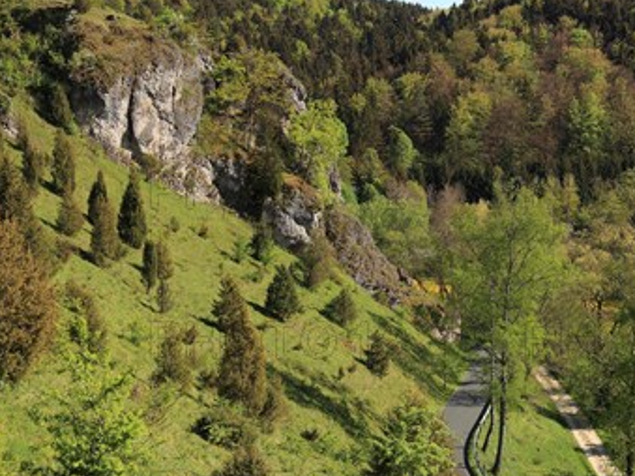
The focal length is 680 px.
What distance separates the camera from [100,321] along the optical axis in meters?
26.2

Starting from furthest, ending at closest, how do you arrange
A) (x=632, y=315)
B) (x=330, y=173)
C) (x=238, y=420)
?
(x=330, y=173)
(x=632, y=315)
(x=238, y=420)

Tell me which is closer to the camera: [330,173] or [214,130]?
[214,130]

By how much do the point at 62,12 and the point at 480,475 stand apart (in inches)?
1701

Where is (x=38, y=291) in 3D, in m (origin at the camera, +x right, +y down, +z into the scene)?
(-7.91, 1.52, 19.61)

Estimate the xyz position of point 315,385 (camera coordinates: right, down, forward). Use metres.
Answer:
(-0.09, 7.70, 35.81)

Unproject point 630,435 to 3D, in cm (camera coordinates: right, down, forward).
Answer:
(1303, 823, 2816)

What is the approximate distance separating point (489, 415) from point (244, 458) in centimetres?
2550

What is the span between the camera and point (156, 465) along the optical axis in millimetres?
19986

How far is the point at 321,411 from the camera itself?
33.3m

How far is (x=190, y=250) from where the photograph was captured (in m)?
42.0

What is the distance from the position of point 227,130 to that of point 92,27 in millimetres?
13098

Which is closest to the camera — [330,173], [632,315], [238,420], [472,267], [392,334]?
[238,420]

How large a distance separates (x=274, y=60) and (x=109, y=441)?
180ft

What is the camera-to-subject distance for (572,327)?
52.0m

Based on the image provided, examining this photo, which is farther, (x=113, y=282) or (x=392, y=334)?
(x=392, y=334)

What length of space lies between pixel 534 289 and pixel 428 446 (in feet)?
69.1

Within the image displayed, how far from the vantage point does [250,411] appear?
27.7 meters

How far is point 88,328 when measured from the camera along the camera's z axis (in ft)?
82.0

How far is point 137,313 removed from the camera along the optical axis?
1223 inches

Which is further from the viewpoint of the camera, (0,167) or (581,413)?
(581,413)

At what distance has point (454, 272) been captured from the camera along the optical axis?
37075 millimetres

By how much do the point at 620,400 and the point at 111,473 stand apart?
22.9 meters
